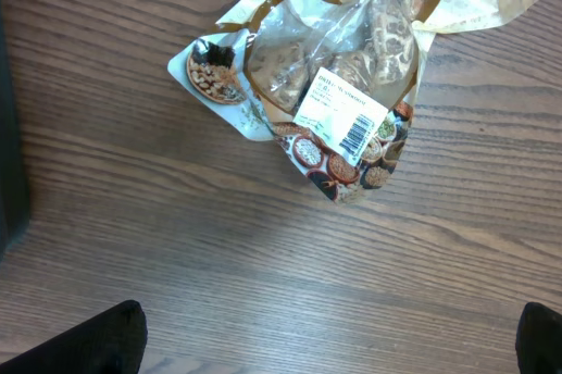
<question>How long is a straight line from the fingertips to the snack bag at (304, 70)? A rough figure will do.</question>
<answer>approx. 6in</answer>
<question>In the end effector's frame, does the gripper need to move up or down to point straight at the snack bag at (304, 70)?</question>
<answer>up</answer>
